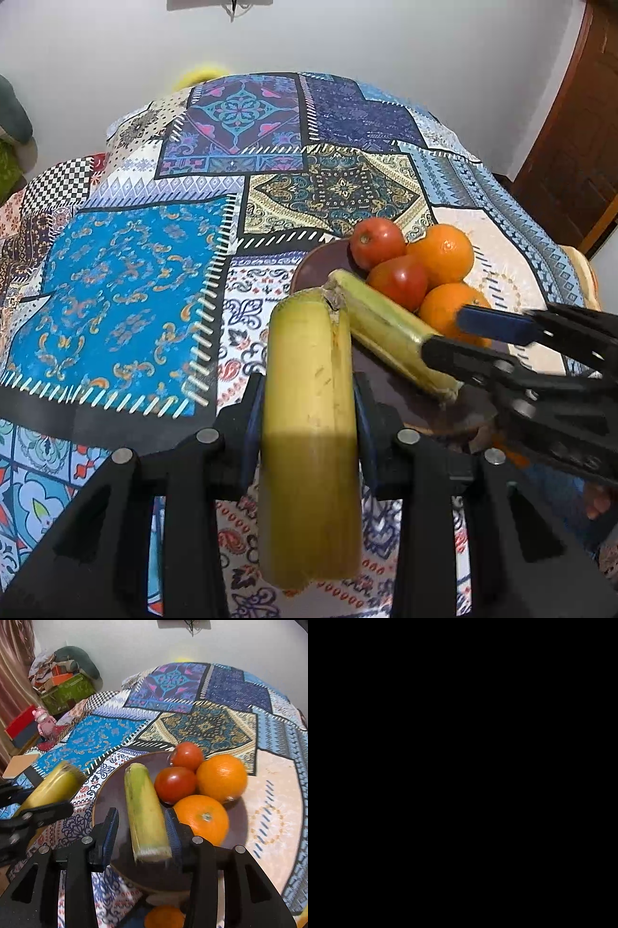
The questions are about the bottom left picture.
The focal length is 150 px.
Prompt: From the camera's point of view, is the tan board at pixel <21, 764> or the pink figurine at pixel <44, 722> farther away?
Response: The pink figurine

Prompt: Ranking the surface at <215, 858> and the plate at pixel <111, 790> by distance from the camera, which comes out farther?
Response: The plate at pixel <111, 790>

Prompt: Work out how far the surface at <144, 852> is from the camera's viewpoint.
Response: 0.111m

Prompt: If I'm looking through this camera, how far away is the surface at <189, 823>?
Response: 0.124m

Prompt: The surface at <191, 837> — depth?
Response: 0.081m

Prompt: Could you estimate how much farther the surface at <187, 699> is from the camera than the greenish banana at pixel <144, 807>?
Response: 0.199m

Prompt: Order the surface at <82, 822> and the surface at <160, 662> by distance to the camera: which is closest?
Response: The surface at <82, 822>

